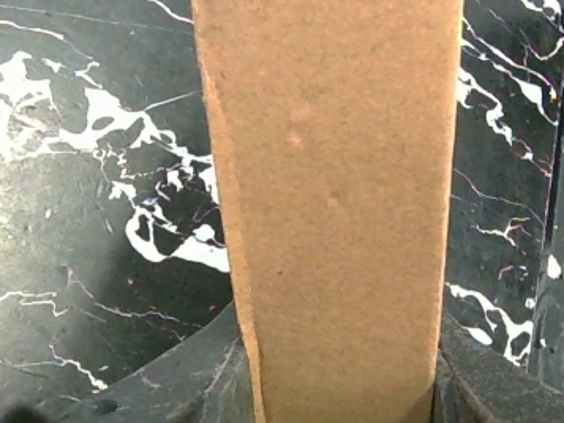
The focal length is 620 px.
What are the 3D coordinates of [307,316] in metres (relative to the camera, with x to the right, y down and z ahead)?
(0.004, 0.016, 0.092)

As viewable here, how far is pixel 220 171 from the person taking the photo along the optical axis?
84 millimetres

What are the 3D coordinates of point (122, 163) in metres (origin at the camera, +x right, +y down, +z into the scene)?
(-0.063, -0.019, 0.255)

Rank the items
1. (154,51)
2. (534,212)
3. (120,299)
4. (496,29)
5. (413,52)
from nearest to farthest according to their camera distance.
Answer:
(413,52) → (120,299) → (154,51) → (534,212) → (496,29)

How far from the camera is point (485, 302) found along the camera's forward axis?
0.32 metres

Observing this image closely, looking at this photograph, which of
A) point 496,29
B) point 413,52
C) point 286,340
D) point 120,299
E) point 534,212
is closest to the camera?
point 413,52

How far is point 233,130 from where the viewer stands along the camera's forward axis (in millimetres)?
80

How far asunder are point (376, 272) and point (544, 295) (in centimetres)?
28.7

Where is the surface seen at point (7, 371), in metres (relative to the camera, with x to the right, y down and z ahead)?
(-0.093, 0.055, 0.219)

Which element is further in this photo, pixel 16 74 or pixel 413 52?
pixel 16 74

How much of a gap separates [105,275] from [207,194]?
5.4 cm

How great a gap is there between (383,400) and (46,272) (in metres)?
0.17

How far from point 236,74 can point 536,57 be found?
0.36 m

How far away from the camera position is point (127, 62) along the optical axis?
0.27 meters

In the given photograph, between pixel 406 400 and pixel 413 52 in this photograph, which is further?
pixel 406 400

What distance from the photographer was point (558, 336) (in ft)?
1.09

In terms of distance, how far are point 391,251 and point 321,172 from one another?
0.050 feet

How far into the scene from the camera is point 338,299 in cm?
9.0

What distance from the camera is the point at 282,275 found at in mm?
89

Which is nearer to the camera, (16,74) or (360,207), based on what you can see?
(360,207)

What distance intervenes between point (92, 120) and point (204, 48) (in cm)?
19.1

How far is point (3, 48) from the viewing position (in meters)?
0.25

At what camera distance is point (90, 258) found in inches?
9.46
